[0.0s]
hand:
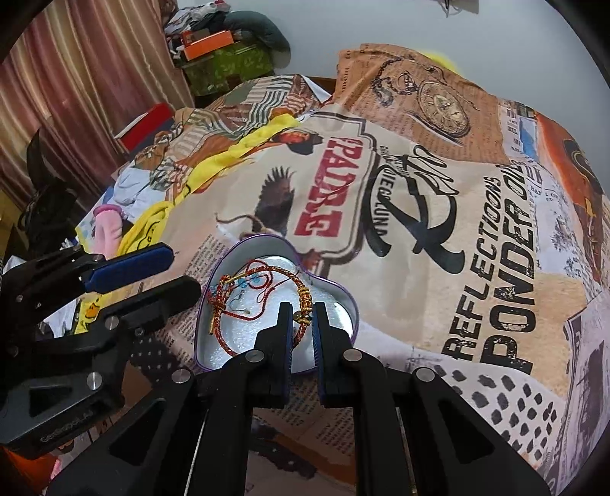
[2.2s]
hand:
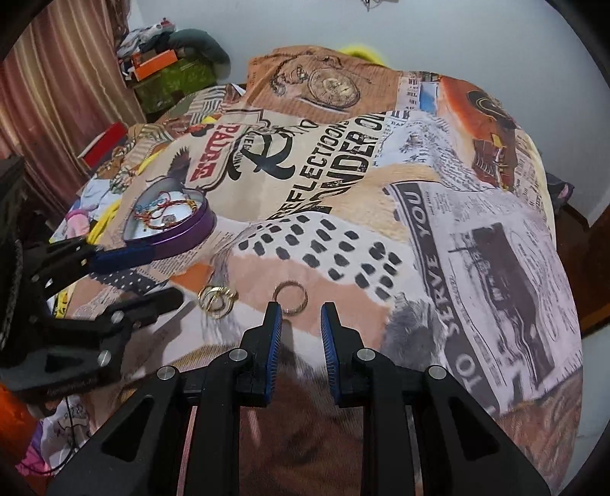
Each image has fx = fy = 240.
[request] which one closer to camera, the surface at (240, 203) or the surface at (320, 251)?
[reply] The surface at (320, 251) is closer.
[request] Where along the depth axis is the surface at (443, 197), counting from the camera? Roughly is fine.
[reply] Roughly 19 cm.
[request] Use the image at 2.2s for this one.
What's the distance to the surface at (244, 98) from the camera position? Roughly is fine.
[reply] It's 45 cm away.
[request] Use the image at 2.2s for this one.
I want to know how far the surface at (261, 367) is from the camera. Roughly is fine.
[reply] The camera is 8 cm from the surface at (261, 367).
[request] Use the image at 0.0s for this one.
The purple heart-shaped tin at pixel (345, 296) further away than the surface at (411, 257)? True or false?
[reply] False.
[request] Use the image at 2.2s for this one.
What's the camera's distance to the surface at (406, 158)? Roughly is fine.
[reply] The camera is 23 cm from the surface at (406, 158).
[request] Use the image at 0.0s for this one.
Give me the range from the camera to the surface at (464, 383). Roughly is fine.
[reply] About 9 cm from the camera.
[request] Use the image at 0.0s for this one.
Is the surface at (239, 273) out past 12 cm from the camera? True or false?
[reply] True.
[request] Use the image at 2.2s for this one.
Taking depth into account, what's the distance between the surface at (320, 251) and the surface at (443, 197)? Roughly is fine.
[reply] Somewhere around 14 cm.
